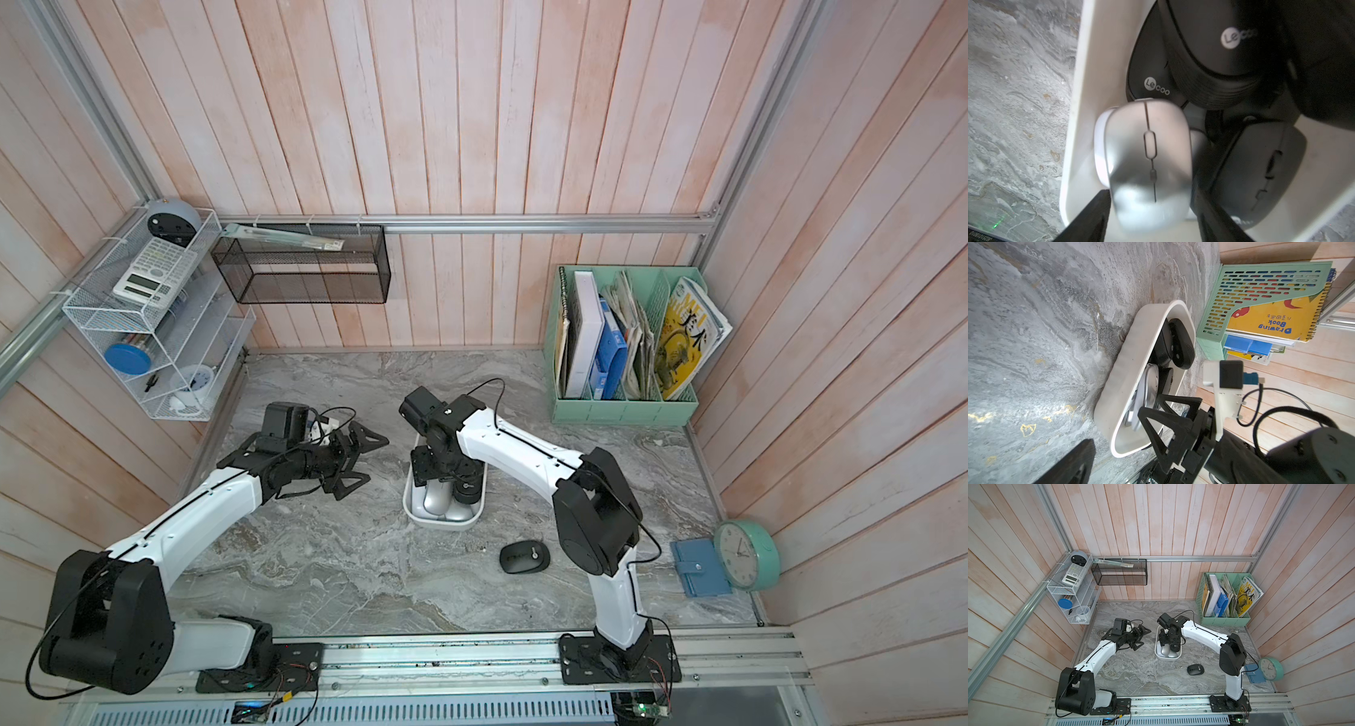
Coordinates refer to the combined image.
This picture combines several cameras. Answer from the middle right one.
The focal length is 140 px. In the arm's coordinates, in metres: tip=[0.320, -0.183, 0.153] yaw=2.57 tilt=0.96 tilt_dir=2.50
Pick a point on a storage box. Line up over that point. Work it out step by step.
Storage box: at (1127, 372)
Going straight down, the gripper lands at: (1064, 376)
Error right in the picture: about 0.057 m
Error up in the picture: about -0.007 m (measured parallel to the ground, though from here the point appears above the landing spot)
Picture right, in the arm's axes = (cos(yaw), sin(yaw)) = (cos(2.57), sin(2.57)) = (-0.841, 0.541)
Picture up, in the arm's axes = (-sin(yaw), cos(yaw)) = (-0.541, -0.841)
Move = error right * picture right + error up * picture up = 0.057 * (-0.841, 0.541) + (-0.007) * (-0.541, -0.841) = (-0.044, 0.037) m
New position = tip + move = (0.320, -0.183) + (-0.044, 0.037) = (0.276, -0.146) m
Distance to move = sqrt((-0.044)^2 + 0.037^2) = 0.057 m
Already lined up (within 0.02 m)? 0.057 >= 0.02, so no
